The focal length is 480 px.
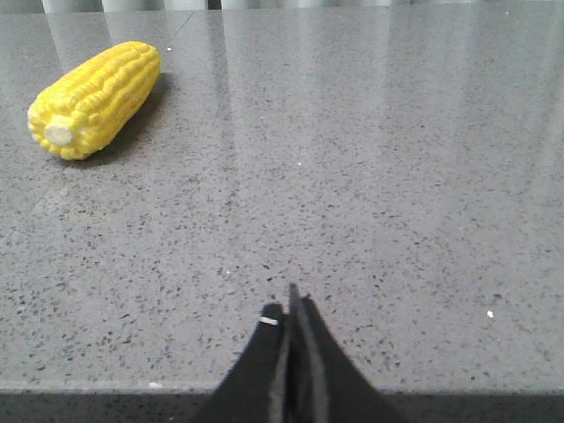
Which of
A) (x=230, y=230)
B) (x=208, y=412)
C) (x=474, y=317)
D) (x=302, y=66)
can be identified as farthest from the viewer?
(x=302, y=66)

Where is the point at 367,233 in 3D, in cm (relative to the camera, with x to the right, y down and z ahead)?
(4.3, 1.1, 24.1)

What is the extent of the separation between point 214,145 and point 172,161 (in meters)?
0.033

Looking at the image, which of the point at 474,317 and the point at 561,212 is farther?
the point at 561,212

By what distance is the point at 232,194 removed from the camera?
10.82 inches

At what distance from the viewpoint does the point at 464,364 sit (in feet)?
0.575

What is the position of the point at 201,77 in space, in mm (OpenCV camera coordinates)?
(-75, -125, 449)

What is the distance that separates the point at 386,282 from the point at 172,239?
10.6 centimetres

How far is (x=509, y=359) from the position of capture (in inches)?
6.95

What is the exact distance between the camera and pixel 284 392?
80mm

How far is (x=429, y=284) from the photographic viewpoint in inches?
8.27

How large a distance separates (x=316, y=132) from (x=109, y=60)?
15.5 cm

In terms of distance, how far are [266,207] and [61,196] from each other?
11.9 centimetres

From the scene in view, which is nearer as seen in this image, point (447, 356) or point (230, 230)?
point (447, 356)

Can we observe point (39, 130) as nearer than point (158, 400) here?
No

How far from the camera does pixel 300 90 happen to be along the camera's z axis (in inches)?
16.23

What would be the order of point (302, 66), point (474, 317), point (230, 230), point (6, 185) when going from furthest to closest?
point (302, 66) > point (6, 185) > point (230, 230) > point (474, 317)

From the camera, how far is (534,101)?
0.375m

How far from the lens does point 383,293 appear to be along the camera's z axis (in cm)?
20.6

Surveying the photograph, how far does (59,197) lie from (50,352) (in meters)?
0.117

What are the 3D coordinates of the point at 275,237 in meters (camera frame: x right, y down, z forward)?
(-0.003, 0.013, 0.241)

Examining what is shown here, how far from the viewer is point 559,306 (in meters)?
0.197

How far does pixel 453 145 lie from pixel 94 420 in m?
0.257
